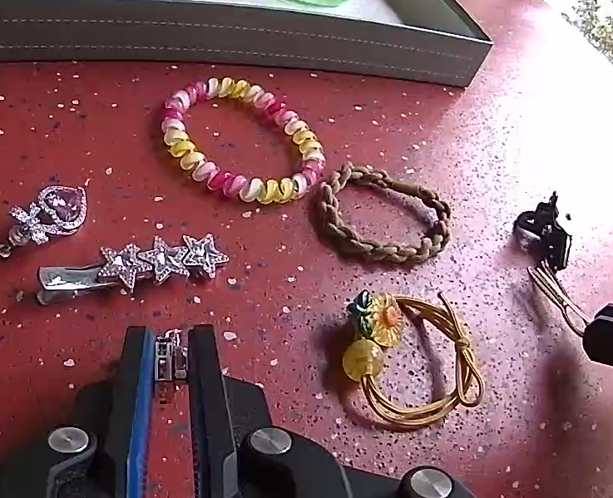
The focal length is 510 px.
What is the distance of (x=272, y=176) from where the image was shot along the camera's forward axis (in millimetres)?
206

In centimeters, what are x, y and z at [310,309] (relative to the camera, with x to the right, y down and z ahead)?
(0.2, 2.1, 17.6)

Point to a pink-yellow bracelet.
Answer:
(242, 140)

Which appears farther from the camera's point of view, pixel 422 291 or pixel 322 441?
pixel 422 291

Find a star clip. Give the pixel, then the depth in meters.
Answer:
(142, 264), 0.153 meters

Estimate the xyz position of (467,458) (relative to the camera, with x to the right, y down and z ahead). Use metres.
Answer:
(0.060, 0.072, 0.164)

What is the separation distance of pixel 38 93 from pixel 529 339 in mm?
237

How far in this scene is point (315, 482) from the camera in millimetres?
75

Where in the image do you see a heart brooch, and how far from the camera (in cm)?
[51,214], 15.2 cm

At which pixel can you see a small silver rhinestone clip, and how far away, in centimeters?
(169, 357), 13.0 centimeters

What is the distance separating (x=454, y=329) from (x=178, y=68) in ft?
0.552

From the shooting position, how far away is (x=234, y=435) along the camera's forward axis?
8.6 cm

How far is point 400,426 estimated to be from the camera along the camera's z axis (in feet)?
0.535

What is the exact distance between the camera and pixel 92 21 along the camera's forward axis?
193 millimetres

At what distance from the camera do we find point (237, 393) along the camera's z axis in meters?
0.098

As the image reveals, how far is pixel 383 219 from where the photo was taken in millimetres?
214

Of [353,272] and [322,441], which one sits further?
[353,272]

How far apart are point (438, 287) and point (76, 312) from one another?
0.137 metres

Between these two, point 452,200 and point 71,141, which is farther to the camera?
point 452,200

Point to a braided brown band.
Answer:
(383, 214)

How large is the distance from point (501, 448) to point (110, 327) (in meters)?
0.145

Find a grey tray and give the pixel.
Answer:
(225, 40)

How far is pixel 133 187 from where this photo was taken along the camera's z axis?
0.180 metres
